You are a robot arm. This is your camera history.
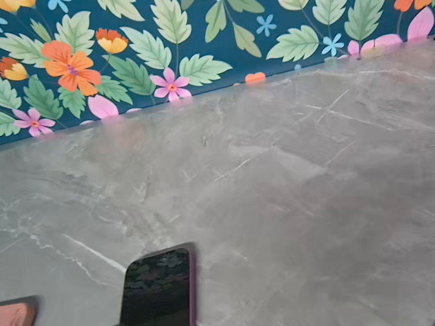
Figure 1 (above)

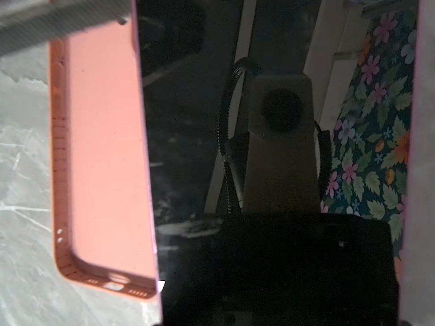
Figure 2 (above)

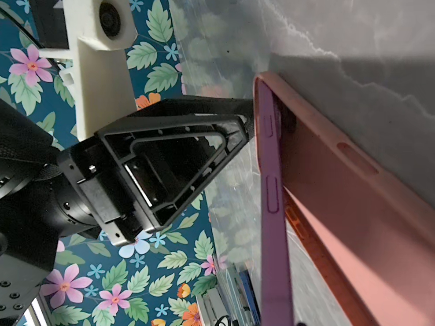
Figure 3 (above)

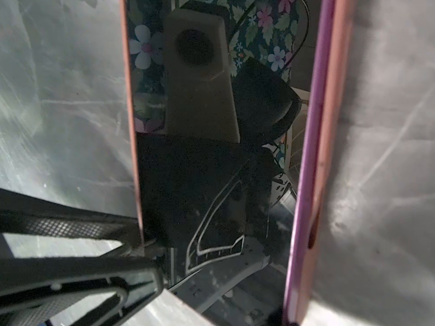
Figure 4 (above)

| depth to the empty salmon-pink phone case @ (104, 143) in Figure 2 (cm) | 16.5 |
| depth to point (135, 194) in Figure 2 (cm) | 15.7 |
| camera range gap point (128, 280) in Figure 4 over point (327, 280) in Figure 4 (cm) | 2.4 |
